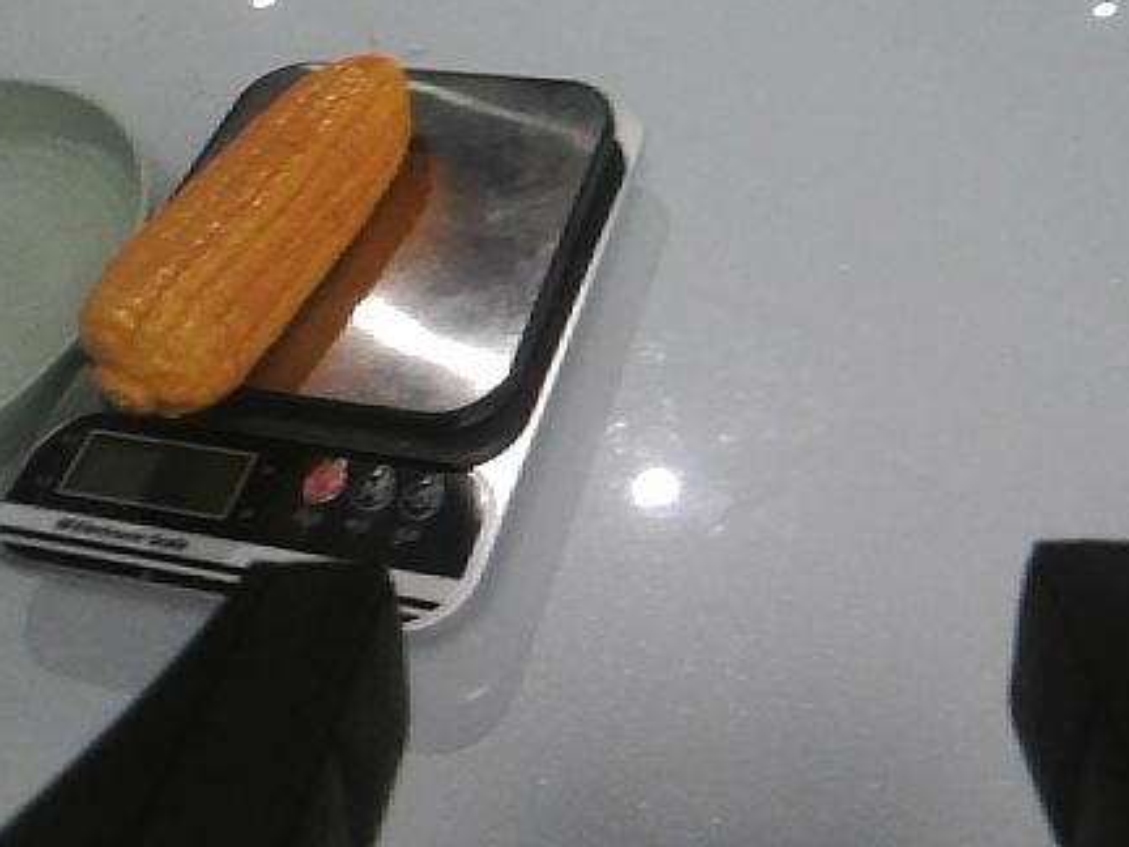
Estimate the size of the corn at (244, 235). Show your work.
Real span ≈ 13.2 cm
Edges: (115, 402), (383, 57)
Apparent span = √((383 − 115)² + (402 − 57)²) = 437 px
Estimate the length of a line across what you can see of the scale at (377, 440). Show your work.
Real span ≈ 19.4 cm
Edges: (185, 587), (636, 140)
Apparent span = √((636 − 185)² + (587 − 140)²) = 635 px
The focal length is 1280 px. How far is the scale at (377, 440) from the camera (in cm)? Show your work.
Distance from the camera = focal length × real span / apparent span = 1280 × 19.4 / 635 = 39.1 cm
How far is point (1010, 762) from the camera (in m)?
0.307
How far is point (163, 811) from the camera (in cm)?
7.9
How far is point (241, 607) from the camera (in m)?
0.101
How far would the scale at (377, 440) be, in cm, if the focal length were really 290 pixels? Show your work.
Distance from the camera = focal length × real span / apparent span = 290 × 19.4 / 635 = 8.9 cm
